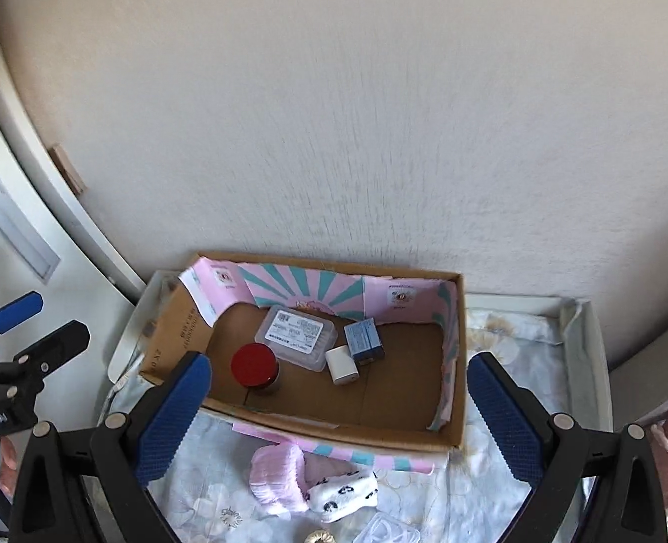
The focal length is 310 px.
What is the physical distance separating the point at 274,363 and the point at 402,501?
0.680 feet

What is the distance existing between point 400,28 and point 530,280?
0.959 feet

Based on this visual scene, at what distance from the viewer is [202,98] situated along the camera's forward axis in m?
0.210

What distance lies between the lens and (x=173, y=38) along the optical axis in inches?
6.43

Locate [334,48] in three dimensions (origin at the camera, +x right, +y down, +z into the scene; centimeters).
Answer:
(0.0, -14.8, 16.6)

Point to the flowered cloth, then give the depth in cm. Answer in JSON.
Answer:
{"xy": [495, 486], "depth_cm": 23.3}

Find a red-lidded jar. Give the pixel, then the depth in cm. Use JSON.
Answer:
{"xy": [255, 369], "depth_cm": 32.1}

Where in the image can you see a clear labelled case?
[297,336]

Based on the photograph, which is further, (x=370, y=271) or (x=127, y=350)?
(x=127, y=350)

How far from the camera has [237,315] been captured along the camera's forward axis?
0.415 m

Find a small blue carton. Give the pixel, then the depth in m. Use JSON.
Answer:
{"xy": [363, 341], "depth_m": 0.328}

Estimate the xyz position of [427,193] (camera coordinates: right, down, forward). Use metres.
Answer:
(0.080, -0.067, 0.249)

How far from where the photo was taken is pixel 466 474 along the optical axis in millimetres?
250

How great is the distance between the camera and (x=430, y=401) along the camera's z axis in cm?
30.7

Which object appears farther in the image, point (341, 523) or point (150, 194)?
point (150, 194)

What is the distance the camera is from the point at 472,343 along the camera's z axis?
1.131 ft

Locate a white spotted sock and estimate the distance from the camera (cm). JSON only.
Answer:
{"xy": [343, 493], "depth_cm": 23.7}

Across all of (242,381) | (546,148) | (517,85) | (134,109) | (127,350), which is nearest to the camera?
(517,85)

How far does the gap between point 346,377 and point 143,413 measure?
27.7cm

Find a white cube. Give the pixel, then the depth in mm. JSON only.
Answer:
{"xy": [342, 366], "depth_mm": 328}

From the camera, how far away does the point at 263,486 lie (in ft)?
0.809

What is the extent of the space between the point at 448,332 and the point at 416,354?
57 millimetres

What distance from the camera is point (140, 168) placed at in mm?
282
